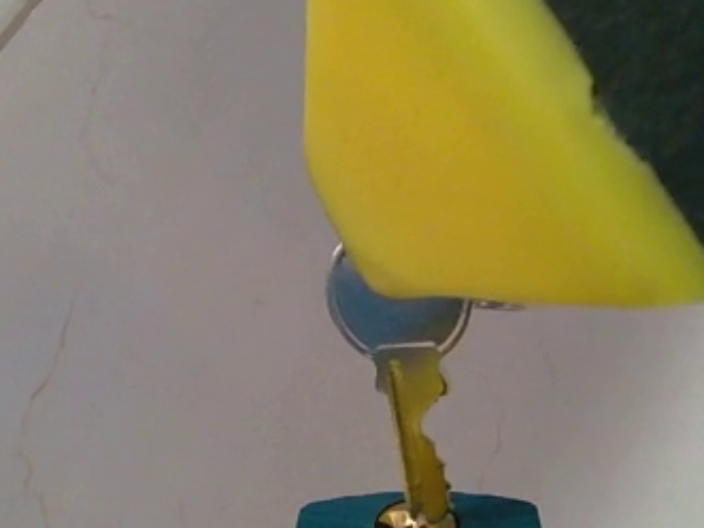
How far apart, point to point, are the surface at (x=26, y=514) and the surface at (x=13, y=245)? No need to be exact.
approx 6 inches
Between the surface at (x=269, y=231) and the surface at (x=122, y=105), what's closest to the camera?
The surface at (x=269, y=231), I think.
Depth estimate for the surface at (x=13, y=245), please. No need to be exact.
Looks like 17 inches.
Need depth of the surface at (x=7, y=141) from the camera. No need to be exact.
I'd say 19 inches.
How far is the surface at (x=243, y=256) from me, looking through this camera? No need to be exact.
Maybe 14 inches.
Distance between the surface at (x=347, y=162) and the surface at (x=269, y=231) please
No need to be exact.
Straight line: 12 inches.
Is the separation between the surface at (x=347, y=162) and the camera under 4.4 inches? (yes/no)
yes
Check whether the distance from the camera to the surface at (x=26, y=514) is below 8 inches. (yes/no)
no
